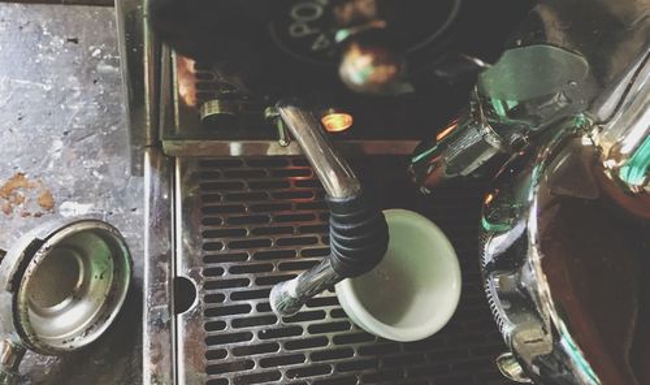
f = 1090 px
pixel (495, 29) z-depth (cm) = 45.6
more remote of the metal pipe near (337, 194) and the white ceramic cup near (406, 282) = white ceramic cup
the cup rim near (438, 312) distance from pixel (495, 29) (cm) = 23.2
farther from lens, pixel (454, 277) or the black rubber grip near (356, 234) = pixel (454, 277)
